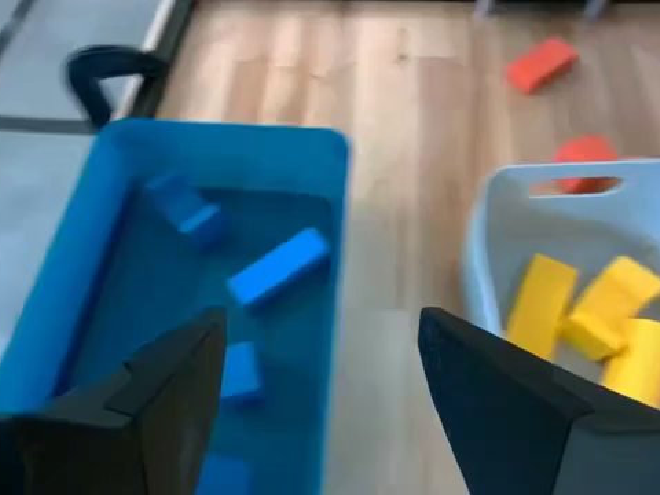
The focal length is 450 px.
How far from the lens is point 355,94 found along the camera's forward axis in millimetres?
425

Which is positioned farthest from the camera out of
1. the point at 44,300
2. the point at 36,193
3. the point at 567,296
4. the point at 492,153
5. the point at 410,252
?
the point at 36,193

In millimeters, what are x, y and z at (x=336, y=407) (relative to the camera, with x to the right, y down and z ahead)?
(3, 104, 289)

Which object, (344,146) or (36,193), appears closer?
(344,146)

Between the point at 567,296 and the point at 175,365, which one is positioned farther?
the point at 567,296

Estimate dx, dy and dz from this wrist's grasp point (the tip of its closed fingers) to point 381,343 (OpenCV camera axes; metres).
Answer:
(0.034, 0.046, 0.200)

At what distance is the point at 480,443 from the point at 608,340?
24.2 centimetres

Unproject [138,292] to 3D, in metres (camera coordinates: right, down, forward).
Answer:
(-0.145, 0.034, 0.323)

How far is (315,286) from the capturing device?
0.33 m

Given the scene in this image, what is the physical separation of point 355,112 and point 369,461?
0.958ft

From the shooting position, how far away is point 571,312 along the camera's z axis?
11.70 inches

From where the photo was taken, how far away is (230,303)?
0.32 m

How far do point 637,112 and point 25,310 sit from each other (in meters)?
0.50

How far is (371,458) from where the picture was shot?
27.5 cm

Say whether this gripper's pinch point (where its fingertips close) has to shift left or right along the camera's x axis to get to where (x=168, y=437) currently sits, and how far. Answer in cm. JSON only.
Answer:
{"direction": "left", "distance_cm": 2.5}

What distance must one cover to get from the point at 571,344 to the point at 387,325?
118 millimetres

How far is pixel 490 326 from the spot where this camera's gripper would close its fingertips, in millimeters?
180

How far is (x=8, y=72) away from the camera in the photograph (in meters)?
1.67

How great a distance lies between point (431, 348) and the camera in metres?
0.10

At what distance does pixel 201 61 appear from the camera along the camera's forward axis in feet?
1.46

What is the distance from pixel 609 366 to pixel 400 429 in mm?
132

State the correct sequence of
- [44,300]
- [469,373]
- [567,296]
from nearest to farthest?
[469,373] < [44,300] < [567,296]

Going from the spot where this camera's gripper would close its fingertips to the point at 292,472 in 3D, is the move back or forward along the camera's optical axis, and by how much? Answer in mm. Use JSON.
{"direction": "forward", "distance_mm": 160}

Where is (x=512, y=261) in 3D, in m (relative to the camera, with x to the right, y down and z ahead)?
(0.131, 0.011, 0.335)

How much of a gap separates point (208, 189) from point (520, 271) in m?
0.25

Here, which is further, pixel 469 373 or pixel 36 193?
pixel 36 193

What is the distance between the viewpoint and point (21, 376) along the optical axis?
0.818ft
